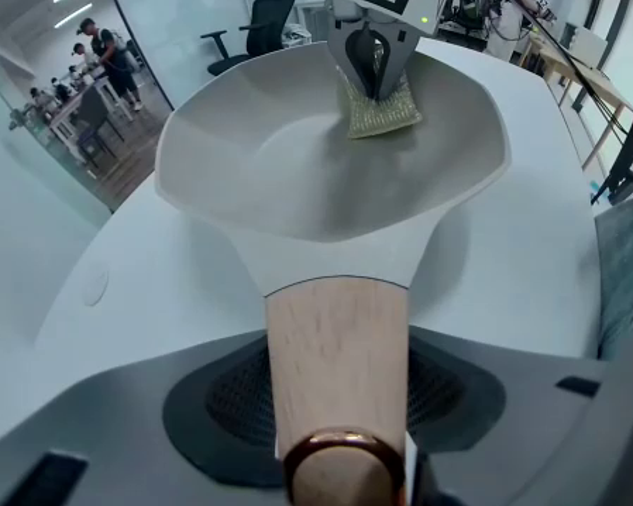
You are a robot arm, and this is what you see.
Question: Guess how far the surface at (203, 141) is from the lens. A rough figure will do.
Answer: The scene depth at the surface at (203, 141) is 21cm.

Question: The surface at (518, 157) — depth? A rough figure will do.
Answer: From the viewpoint of this photo, the surface at (518, 157) is 21cm away.

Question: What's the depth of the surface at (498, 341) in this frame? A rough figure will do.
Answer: Relative to the camera, the surface at (498, 341) sits at a depth of 14cm.

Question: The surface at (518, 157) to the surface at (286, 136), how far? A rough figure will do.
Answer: The surface at (518, 157) and the surface at (286, 136) are 33cm apart.

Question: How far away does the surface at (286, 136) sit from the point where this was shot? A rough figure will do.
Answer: In camera coordinates, the surface at (286, 136) has a depth of 27cm.

